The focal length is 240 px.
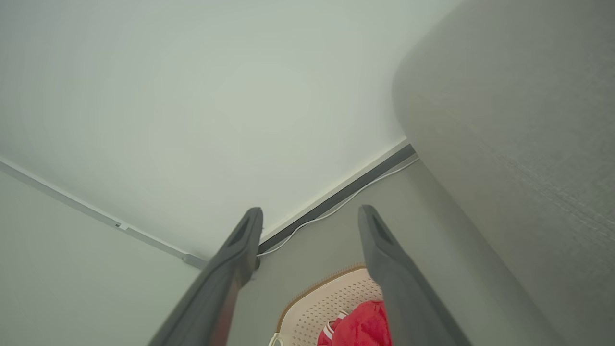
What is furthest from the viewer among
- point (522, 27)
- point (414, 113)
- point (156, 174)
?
point (156, 174)

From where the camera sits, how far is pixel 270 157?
0.77 metres

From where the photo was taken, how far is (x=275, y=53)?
0.58 meters

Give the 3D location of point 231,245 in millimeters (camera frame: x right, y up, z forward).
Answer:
(-28, -20, 88)

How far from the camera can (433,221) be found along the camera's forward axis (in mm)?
607

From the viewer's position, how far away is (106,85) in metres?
0.60

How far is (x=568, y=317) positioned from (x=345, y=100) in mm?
612

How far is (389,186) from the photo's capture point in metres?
0.78

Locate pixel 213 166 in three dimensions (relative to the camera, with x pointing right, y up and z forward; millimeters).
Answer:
(-307, 80, 776)

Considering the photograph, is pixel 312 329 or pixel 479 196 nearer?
pixel 479 196

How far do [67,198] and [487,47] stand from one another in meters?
1.16

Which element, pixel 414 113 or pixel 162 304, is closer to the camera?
pixel 414 113

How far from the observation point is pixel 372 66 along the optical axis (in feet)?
2.03

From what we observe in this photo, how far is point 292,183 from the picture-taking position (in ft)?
2.77

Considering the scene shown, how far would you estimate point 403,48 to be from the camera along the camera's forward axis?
59.8 centimetres

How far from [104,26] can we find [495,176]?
31.54 inches

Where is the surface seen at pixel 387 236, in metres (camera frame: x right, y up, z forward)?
(0.031, -0.017, 0.091)

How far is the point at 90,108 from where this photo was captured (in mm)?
633

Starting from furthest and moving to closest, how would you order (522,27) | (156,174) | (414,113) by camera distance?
(156,174)
(414,113)
(522,27)

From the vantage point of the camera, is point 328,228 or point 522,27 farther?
point 328,228

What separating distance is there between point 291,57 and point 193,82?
26.2cm

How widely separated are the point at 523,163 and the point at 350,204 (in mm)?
660

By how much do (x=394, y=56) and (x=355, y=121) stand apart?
19.1cm
